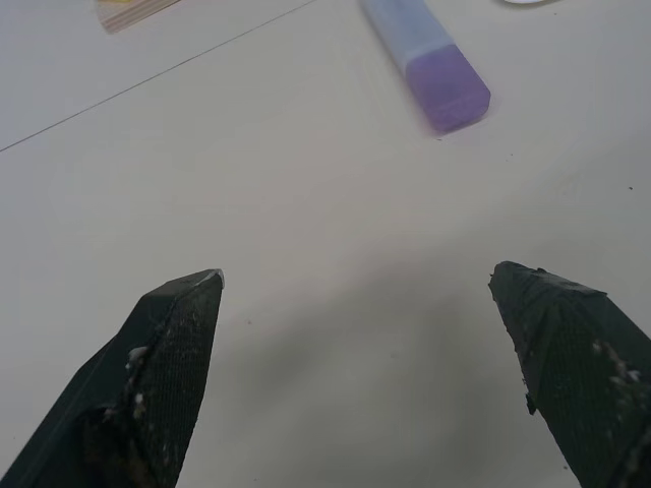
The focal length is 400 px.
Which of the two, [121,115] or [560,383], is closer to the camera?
[560,383]

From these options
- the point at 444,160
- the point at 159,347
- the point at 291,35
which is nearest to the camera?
the point at 159,347

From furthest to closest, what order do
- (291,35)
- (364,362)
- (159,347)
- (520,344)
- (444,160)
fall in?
1. (291,35)
2. (444,160)
3. (364,362)
4. (520,344)
5. (159,347)

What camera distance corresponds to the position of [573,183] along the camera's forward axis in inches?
6.27

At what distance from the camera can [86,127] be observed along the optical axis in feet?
0.874

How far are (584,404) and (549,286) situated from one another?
2.2 cm

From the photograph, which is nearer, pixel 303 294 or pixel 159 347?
pixel 159 347

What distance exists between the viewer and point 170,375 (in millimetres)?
70

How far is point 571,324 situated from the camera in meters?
0.071

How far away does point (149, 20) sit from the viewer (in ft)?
0.967

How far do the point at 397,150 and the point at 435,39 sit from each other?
0.059 metres

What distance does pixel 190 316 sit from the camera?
8.1 centimetres

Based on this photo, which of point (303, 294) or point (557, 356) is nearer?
point (557, 356)

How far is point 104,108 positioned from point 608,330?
304 millimetres

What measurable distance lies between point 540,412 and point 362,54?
0.657 ft

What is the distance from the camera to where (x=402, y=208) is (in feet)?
0.564

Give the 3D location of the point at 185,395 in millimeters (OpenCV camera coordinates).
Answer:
(-27, 29, 76)

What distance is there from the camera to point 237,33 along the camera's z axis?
0.872 ft

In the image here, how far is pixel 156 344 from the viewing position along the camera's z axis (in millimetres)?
66

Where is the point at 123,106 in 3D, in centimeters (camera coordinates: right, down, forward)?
(-13.5, -9.4, 26.6)

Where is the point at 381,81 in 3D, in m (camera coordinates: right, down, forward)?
(0.030, -0.086, 0.208)

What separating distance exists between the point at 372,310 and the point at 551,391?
79 mm
